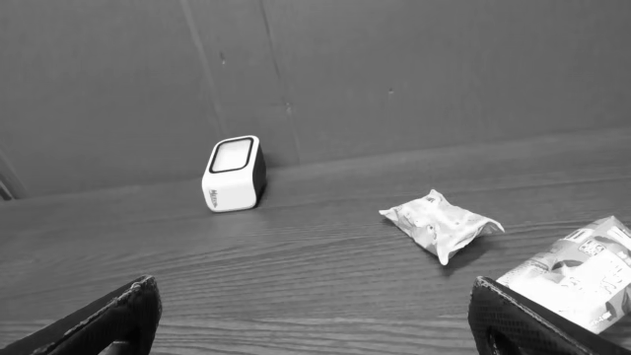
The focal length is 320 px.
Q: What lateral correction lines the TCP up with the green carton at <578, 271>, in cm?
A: right by 20.4 cm
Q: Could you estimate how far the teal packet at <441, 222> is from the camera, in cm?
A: 35.9 cm
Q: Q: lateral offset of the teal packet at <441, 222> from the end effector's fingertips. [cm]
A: right by 14.3 cm
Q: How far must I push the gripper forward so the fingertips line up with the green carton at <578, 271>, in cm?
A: 12.2 cm
